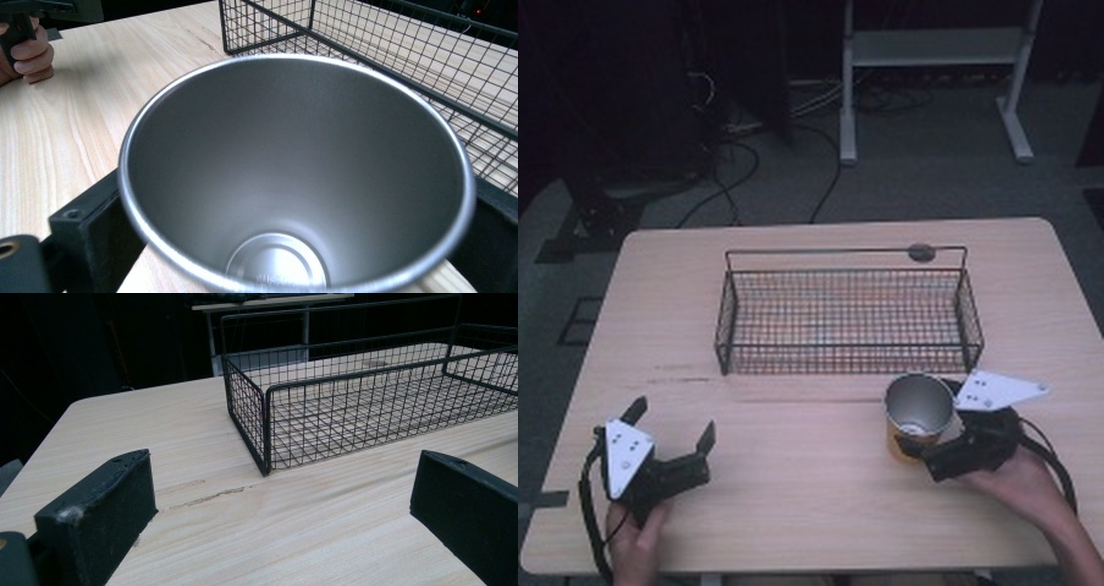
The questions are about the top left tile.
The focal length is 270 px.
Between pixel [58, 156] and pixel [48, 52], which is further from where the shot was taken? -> Seen from the camera, of pixel [48, 52] and pixel [58, 156] the further one is pixel [48, 52].
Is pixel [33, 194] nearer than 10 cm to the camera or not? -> No.
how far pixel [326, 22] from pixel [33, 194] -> Straight-line distance, pixel [326, 22] to pixel [33, 194]: 43.2 cm.
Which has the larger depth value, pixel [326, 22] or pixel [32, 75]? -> Looking at pixel [326, 22] and pixel [32, 75], the one further back is pixel [326, 22].
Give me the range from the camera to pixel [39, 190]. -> Relative to the camera, pixel [39, 190] sits at a depth of 19.3 cm.
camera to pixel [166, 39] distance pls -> The camera is separated from pixel [166, 39] by 38.7 cm.
